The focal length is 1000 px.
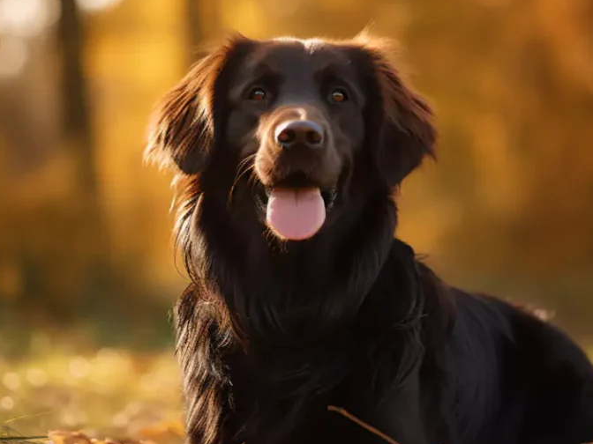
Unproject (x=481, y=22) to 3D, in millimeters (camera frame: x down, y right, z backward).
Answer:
(-3255, 3010, -16171)

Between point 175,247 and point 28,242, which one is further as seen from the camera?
point 28,242

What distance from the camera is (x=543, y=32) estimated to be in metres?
15.1

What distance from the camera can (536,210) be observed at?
15.2 metres

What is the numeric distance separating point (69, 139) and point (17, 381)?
21.7 ft

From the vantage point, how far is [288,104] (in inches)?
144

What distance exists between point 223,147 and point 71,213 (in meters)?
7.12

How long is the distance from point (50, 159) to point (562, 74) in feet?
25.6

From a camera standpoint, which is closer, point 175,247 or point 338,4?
point 175,247

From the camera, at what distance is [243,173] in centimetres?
375

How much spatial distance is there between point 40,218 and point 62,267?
62 cm

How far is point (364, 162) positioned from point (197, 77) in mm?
792

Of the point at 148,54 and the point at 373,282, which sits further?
the point at 148,54

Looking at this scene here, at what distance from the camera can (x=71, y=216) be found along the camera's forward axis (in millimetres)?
10693

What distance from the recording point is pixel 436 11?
646 inches

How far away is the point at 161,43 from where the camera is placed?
17.7 meters

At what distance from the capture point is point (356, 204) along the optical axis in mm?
3817

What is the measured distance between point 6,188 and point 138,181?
2.85 meters

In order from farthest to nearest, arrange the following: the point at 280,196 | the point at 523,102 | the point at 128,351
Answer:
the point at 523,102 > the point at 128,351 > the point at 280,196

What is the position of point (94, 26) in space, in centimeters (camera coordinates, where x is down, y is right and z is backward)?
(-290, -299, -1494)

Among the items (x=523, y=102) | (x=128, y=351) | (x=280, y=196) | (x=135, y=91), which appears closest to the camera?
(x=280, y=196)

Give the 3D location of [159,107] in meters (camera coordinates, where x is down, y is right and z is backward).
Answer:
(-0.49, -0.58, -4.28)

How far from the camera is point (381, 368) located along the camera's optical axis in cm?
363
